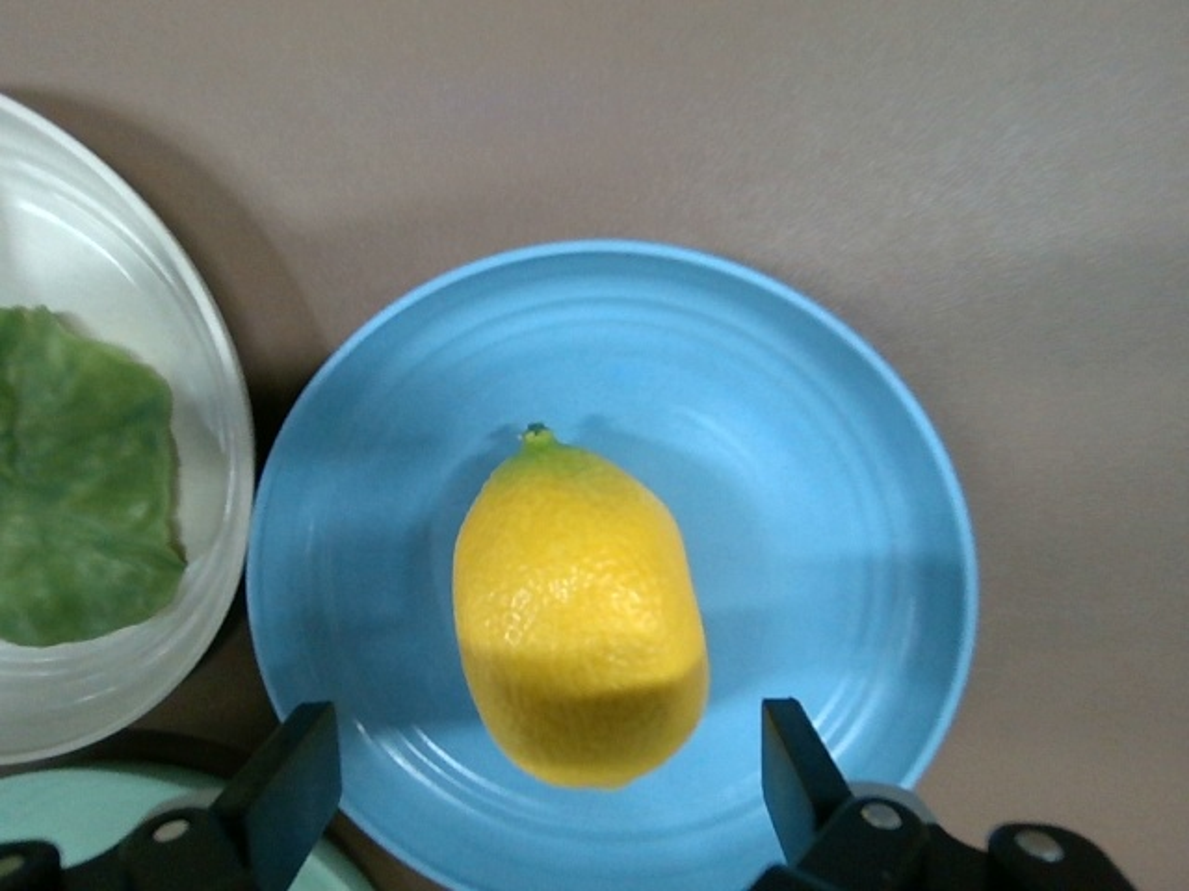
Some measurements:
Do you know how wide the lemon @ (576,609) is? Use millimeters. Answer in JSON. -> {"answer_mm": 55}
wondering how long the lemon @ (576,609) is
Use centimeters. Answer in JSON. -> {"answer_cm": 9}
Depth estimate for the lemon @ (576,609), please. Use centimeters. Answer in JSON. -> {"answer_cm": 15}
